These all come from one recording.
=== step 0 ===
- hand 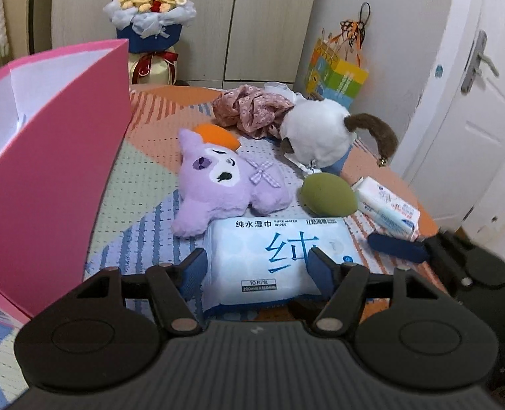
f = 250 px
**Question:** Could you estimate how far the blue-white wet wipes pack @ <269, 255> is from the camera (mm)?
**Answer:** 163

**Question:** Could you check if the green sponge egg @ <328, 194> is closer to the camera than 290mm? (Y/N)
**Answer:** Y.

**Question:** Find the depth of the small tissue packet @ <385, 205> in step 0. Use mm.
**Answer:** 224

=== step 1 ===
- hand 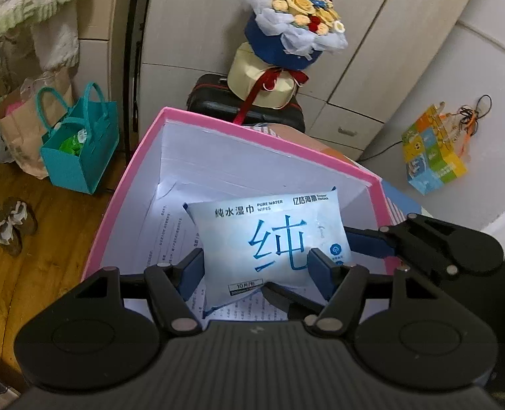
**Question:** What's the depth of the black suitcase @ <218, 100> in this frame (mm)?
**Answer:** 631

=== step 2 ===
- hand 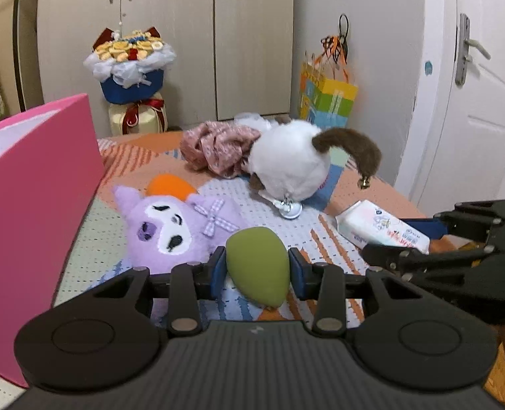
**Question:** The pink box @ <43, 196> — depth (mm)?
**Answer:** 141

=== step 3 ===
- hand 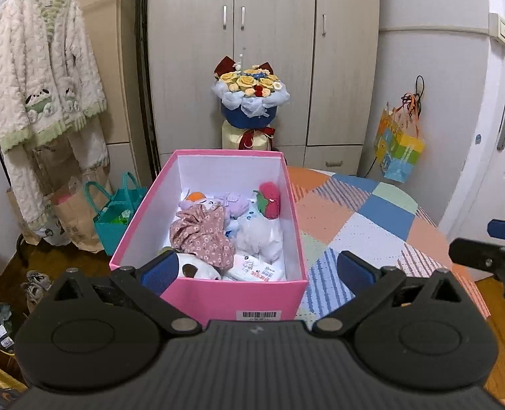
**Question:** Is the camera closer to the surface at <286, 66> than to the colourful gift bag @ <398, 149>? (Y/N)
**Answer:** N.

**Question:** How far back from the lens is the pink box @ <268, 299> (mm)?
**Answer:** 227

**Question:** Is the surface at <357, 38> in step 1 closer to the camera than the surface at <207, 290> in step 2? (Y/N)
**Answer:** N.

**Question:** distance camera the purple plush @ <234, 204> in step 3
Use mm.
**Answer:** 402

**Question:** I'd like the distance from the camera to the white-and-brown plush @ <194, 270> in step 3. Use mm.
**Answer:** 258

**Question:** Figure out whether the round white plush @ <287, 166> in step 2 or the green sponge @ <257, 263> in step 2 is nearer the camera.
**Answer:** green sponge

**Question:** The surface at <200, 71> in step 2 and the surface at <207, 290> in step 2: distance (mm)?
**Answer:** 920

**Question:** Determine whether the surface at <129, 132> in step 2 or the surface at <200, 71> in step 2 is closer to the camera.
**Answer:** surface at <129, 132> in step 2

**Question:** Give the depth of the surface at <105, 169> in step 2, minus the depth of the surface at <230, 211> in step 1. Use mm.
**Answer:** 144

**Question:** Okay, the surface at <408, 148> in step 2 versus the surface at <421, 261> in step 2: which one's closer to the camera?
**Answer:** surface at <421, 261> in step 2

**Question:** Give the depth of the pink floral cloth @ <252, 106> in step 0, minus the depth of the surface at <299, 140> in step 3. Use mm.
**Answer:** -877

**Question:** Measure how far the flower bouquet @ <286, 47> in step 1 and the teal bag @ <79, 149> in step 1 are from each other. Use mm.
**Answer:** 634

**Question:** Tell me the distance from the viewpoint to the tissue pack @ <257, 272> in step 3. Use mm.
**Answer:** 328

